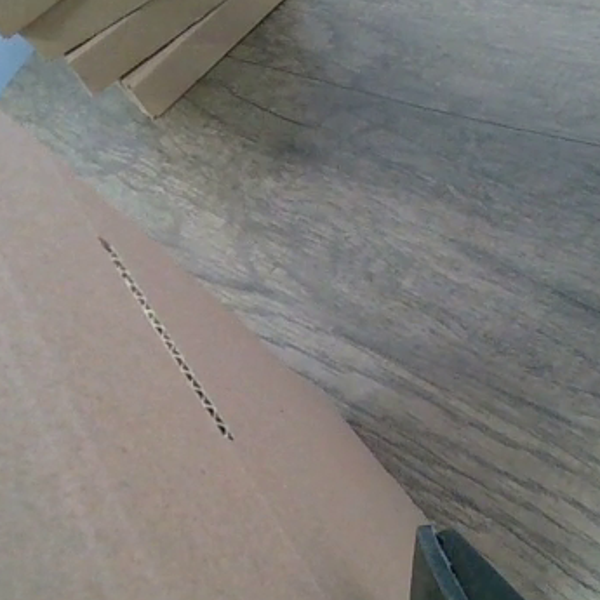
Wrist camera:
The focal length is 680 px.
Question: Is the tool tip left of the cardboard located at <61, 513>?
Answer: No.

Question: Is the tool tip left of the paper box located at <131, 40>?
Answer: No.

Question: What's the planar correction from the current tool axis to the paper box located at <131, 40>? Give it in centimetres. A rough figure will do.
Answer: 12 cm left, then 5 cm up.

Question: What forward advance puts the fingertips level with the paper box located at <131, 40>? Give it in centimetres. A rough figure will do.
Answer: Roughly 40 cm.

